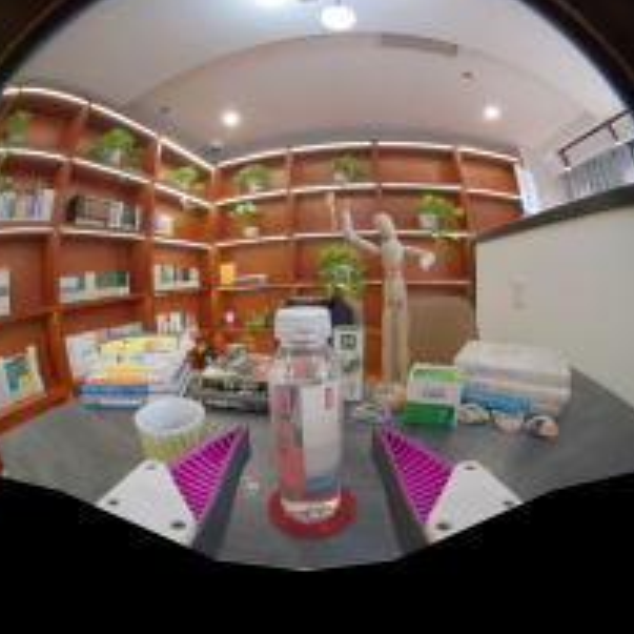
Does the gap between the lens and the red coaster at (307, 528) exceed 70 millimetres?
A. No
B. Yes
B
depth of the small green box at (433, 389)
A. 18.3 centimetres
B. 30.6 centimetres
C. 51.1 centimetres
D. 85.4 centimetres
B
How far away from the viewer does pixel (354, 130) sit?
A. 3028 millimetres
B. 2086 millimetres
B
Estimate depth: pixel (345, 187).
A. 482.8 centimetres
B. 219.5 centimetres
B
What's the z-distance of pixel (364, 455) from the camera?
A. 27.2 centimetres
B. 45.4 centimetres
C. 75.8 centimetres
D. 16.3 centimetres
A
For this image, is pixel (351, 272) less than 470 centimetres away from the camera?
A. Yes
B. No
A
